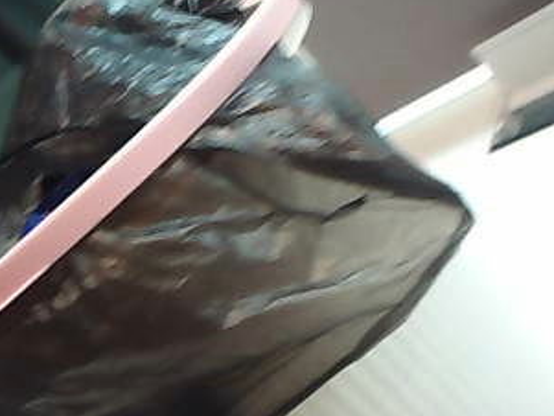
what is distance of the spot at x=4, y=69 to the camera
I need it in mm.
3657 mm.
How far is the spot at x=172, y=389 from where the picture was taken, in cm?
30.8 cm.
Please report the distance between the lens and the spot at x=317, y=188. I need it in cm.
29.7 cm.
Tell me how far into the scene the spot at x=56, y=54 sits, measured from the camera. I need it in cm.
39.5 cm.
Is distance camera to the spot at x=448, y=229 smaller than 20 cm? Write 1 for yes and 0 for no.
0
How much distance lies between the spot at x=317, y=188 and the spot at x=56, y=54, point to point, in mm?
170 mm.
